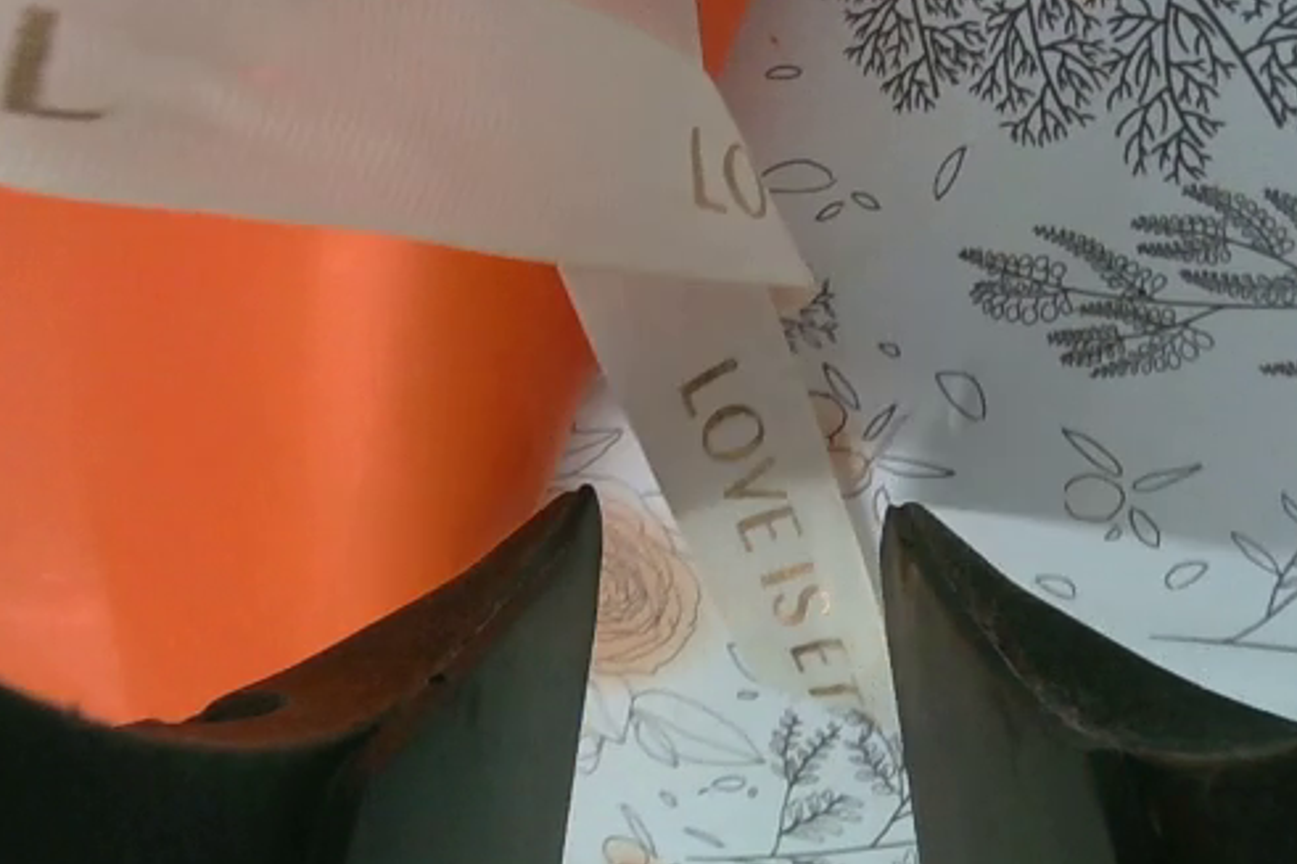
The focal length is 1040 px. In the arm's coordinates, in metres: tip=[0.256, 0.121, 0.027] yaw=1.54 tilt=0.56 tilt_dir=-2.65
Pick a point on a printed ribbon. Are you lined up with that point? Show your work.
Printed ribbon: pixel (471, 144)
Spot straight below the gripper: (763, 485)
Offset right in the picture ≈ -0.015 m
Offset up in the picture ≈ 0.059 m
Picture right, in the arm's axes = (cos(yaw), sin(yaw)) = (cos(1.54), sin(1.54)) = (0.031, 1.000)
Picture up, in the arm's axes = (-sin(yaw), cos(yaw)) = (-1.000, 0.031)
Move = offset right * picture right + offset up * picture up = -0.015 * (0.031, 1.000) + 0.059 * (-1.000, 0.031) = (-0.059, -0.013) m
Goal = tip + move = (0.256, 0.121) + (-0.059, -0.013) = (0.197, 0.108) m
Length of the move = sqrt((-0.059)^2 + (-0.013)^2) = 0.060 m
Lined up (within 0.02 m)? 0.060 >= 0.02, so no
